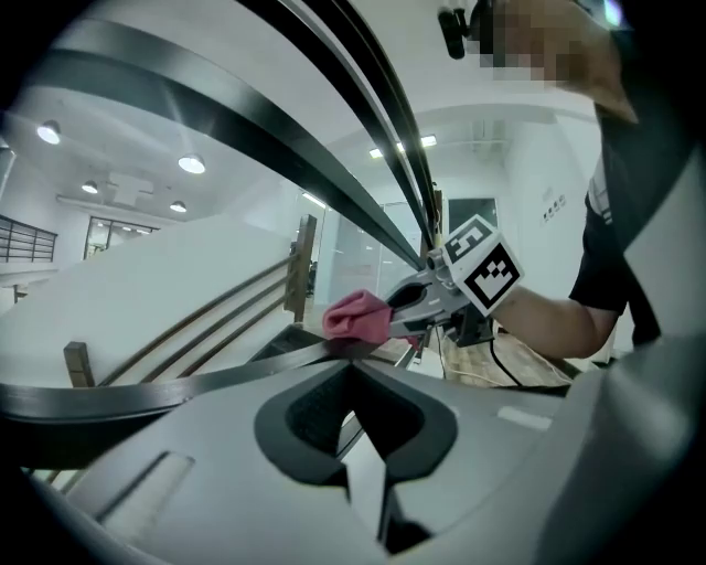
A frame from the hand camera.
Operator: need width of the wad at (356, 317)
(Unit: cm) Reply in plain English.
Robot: The real width of the wad at (356, 317) is roughly 8.3 cm.
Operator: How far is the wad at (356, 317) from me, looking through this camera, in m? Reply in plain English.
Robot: The wad at (356, 317) appears at a camera distance of 0.202 m.
